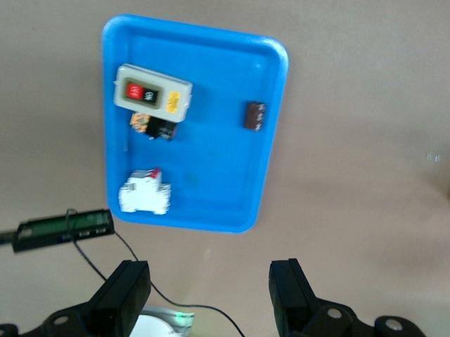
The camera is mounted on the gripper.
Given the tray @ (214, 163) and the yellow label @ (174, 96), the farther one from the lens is the tray.
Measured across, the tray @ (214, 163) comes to 0.258 m.
